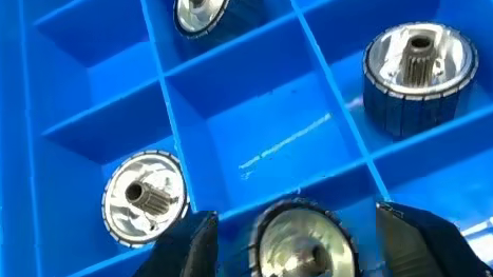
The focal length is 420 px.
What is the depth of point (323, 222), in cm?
11.2
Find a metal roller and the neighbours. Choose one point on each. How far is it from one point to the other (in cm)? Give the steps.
Metal roller: at (302, 263), depth ≈ 10.8 cm
Neighbours: at (419, 76), depth ≈ 12.2 cm
Difference in the image plane ≈ 6.3 cm
Depth difference = 12.2 - 10.8 = 1.4 cm
Distance = sqrt(difference in the image plane^2 + depth difference^2) = sqrt(6.3^2 + 1.4^2) = 6.5 cm
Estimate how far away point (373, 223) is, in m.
0.131
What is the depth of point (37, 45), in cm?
16.4
